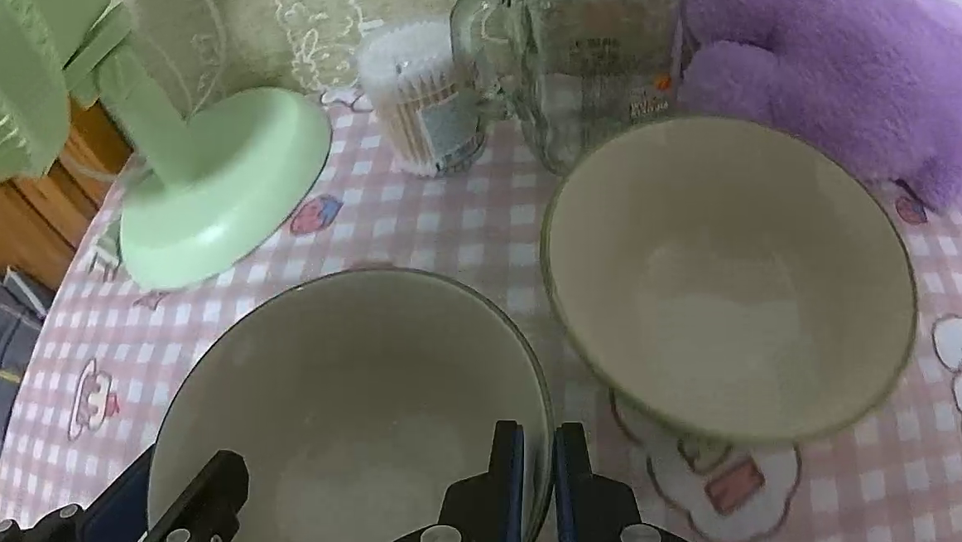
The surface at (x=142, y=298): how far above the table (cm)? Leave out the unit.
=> 0.0
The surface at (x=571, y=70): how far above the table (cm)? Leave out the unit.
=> 6.7
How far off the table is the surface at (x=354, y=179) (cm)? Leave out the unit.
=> 0.0
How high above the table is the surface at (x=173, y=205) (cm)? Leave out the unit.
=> 2.1
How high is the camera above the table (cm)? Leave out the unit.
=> 19.1
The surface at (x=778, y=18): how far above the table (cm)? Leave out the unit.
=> 7.3
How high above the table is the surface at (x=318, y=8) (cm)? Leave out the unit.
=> 6.7
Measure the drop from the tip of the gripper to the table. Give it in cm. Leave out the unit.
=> 6.1
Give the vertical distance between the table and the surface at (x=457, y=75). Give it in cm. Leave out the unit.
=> 5.9
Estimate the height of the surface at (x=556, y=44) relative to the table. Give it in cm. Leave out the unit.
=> 8.0
